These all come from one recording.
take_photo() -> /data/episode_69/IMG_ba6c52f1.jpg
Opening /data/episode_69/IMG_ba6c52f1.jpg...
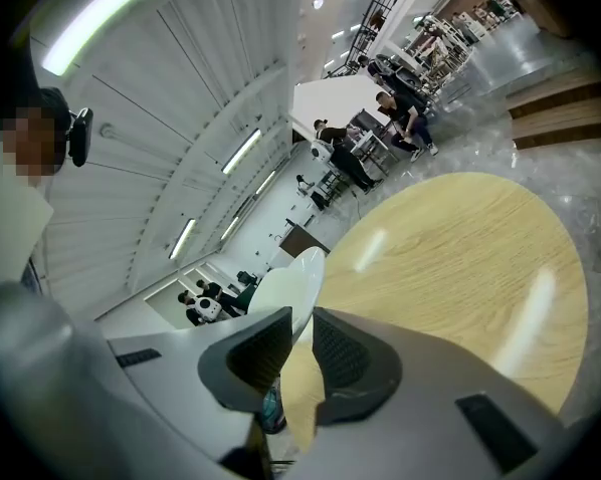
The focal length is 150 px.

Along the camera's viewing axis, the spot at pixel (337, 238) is 265 centimetres out.
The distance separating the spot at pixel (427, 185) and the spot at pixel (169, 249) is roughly 476 centimetres.
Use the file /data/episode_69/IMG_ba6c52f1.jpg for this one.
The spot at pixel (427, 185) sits 27 centimetres from the camera.
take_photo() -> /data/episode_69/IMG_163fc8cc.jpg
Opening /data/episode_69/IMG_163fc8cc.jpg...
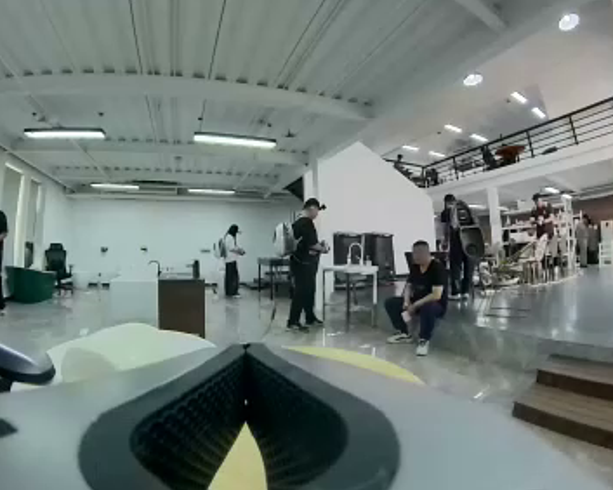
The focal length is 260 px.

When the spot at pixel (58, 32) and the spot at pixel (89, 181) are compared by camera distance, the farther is the spot at pixel (89, 181).
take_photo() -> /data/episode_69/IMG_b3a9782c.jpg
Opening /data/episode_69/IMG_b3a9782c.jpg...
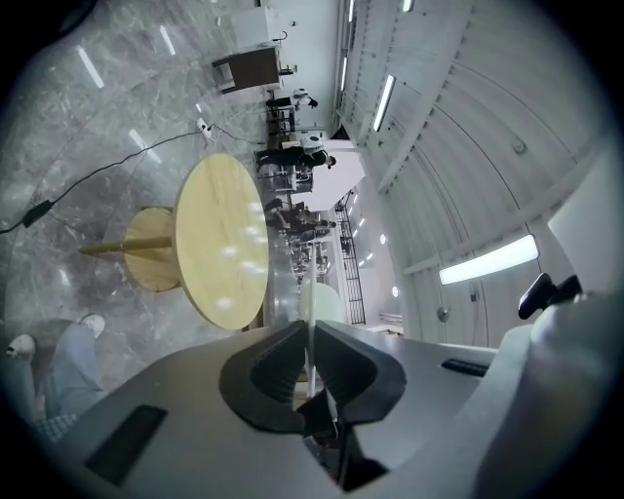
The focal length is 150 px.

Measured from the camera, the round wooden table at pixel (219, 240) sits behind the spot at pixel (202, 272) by 8 centimetres.
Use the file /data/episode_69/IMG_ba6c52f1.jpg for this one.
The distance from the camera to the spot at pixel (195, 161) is 199 centimetres.
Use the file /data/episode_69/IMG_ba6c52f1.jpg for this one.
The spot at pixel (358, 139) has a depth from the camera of 256 centimetres.
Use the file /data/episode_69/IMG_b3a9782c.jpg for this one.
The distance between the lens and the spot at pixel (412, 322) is 210 centimetres.
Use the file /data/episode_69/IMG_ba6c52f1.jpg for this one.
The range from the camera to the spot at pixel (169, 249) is 325 centimetres.
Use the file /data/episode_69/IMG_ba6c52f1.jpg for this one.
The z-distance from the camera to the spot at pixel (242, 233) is 495 centimetres.
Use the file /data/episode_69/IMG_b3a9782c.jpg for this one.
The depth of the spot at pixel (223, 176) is 37 centimetres.
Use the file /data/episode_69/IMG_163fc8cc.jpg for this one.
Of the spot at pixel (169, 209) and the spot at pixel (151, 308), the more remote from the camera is the spot at pixel (169, 209).
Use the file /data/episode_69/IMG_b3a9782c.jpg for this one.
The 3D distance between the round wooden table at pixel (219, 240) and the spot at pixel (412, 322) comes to 299 centimetres.
